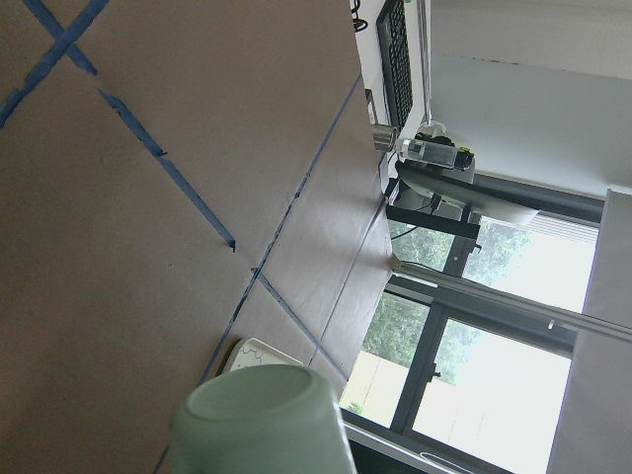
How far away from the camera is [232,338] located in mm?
635

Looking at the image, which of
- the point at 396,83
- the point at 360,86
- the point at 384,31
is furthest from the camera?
the point at 396,83

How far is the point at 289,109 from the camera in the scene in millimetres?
610

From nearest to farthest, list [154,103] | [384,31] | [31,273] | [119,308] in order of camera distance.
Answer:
[31,273] < [154,103] < [119,308] < [384,31]

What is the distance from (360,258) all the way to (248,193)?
1.929 feet

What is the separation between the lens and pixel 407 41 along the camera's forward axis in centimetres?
129.4

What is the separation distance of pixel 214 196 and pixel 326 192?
319 millimetres

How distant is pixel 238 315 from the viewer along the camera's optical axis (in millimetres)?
636

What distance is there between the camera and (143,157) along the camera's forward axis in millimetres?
402

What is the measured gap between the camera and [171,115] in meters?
0.42

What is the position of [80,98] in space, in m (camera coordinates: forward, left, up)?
(0.332, 0.171, 0.103)

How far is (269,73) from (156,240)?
0.794 feet

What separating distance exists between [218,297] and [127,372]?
147mm

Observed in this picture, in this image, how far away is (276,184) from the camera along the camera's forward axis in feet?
2.07

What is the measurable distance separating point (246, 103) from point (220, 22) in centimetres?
9.5

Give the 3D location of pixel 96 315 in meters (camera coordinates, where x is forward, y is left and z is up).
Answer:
(0.401, 0.192, -0.066)

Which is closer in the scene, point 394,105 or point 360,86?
point 360,86

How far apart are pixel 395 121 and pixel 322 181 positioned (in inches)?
26.89

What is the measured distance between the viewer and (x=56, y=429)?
1.293 feet

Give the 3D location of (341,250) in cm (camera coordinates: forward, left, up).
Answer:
(96.2, -5.2, -2.2)

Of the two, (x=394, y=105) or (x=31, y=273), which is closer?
(x=31, y=273)

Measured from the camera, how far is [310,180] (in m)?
0.73
